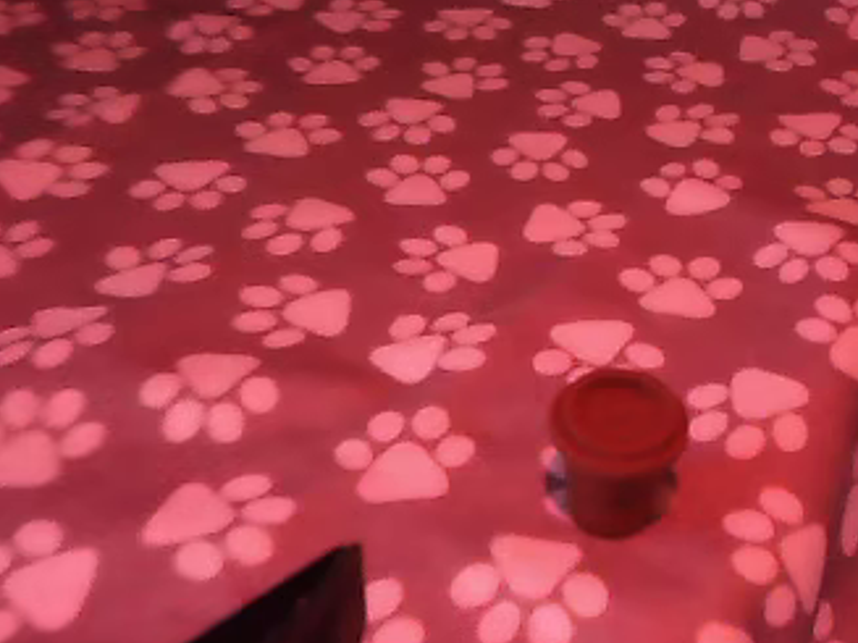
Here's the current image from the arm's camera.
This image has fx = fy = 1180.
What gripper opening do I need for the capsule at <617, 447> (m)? My estimate is 0.025 meters.
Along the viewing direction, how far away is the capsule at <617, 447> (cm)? Estimated at 24.9 centimeters.
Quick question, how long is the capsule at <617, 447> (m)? I'd guess 0.037 meters.
